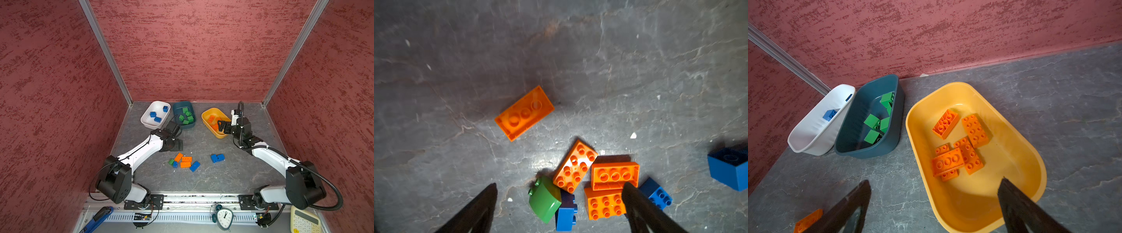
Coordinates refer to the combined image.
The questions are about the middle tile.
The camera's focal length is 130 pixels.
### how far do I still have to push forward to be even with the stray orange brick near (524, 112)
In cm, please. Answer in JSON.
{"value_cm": 7.8}

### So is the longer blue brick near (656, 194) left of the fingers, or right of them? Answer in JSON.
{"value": "right"}

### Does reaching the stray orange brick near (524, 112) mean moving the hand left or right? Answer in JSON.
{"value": "left"}

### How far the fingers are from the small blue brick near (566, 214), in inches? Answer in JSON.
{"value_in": 3.5}

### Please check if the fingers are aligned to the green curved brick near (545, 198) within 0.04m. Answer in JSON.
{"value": false}

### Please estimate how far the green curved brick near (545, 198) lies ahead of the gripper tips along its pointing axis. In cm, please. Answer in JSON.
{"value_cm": 3.7}

